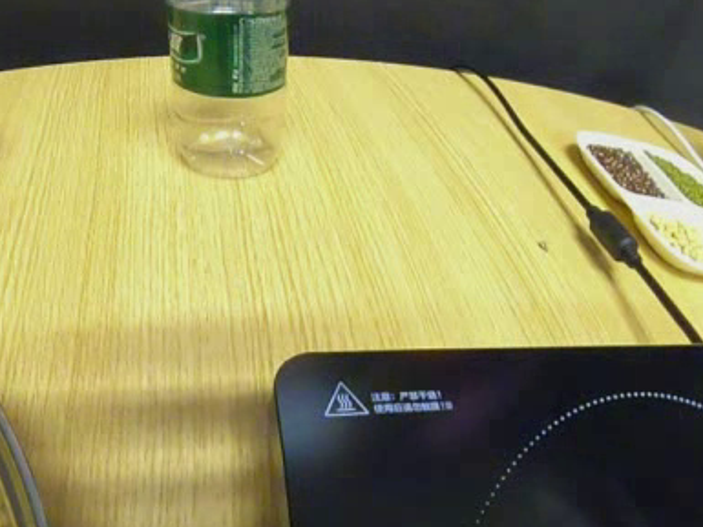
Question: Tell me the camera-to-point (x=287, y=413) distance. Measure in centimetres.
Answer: About 17.4 centimeters.

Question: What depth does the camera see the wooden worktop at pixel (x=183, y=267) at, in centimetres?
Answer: About 28.7 centimeters.

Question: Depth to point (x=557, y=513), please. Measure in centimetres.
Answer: About 16.5 centimeters.

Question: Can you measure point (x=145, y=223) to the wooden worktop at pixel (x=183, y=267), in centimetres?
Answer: About 4.5 centimeters.

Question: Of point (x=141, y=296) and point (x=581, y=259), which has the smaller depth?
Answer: Point (x=141, y=296).

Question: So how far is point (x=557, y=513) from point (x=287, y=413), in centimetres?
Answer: About 9.7 centimeters.

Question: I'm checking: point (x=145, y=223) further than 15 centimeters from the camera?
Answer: Yep.

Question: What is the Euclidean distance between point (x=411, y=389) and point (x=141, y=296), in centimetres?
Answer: About 14.5 centimeters.

